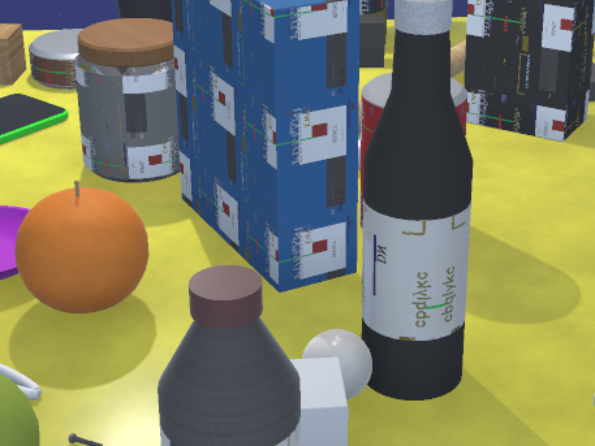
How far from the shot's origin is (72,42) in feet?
3.957

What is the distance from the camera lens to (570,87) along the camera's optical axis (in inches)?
41.39

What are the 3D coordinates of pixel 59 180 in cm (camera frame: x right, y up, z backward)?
(-18.7, 3.4, -100.6)

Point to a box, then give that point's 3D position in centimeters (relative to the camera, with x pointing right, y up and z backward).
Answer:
[268,108], at (-1.8, 7.2, -78.9)

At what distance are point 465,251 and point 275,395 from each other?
21.1 cm

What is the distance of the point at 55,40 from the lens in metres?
1.210

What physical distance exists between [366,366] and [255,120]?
0.190m

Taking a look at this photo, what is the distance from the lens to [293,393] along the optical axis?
20.92 inches

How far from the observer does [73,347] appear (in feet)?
2.563

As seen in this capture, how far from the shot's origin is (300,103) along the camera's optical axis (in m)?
0.786

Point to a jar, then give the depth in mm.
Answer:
(128,99), 962 mm

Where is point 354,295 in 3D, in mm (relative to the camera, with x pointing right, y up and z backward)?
(38, -48, -834)

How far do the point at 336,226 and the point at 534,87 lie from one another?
0.306 m

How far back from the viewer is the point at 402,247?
682 mm

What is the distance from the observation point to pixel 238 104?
831mm

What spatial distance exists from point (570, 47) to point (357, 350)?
0.431 m
